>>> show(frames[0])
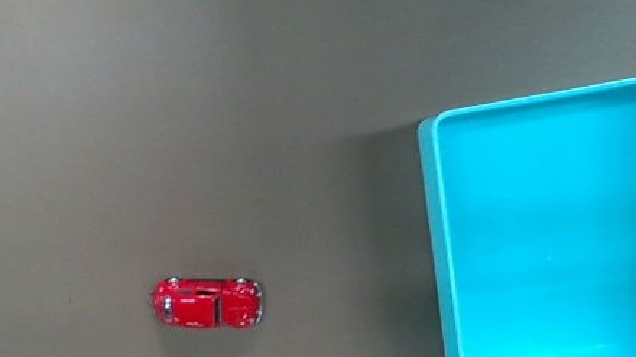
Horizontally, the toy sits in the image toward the left.
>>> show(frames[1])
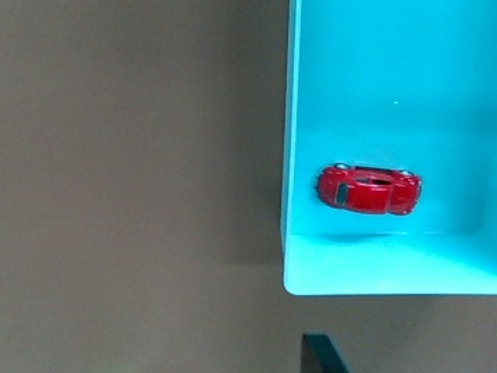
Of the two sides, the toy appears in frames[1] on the right.
